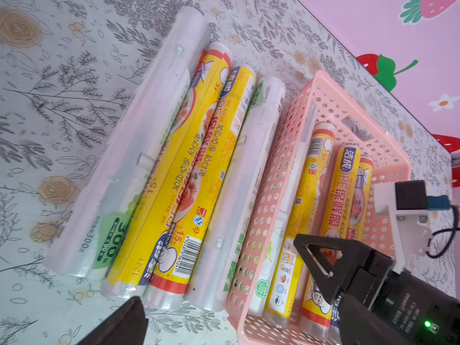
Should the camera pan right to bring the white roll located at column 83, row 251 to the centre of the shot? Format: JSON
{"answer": "no"}

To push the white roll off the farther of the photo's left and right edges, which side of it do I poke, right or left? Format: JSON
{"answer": "left"}

